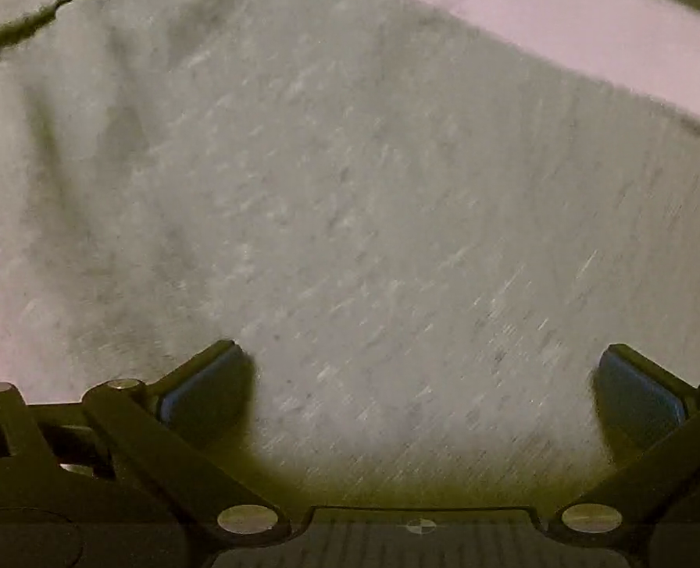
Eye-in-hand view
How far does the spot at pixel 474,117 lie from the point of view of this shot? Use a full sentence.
The spot at pixel 474,117 is at a depth of 7.7 inches.

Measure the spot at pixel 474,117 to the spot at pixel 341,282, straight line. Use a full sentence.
Between the spot at pixel 474,117 and the spot at pixel 341,282, the distance is 3.0 inches.

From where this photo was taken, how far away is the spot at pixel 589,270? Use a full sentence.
Along the camera's viewing axis, the spot at pixel 589,270 is 6.7 inches out.

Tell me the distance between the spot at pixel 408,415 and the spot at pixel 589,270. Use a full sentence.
From the spot at pixel 408,415 to the spot at pixel 589,270 it is 2.9 inches.

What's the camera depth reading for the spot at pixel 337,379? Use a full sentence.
The scene depth at the spot at pixel 337,379 is 6.3 inches.

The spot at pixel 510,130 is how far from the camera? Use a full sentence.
The range from the camera to the spot at pixel 510,130 is 7.6 inches.

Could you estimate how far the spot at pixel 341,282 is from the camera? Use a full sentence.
The distance from the camera to the spot at pixel 341,282 is 6.8 inches.

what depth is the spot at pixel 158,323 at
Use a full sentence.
From the lens, the spot at pixel 158,323 is about 6.3 inches away.

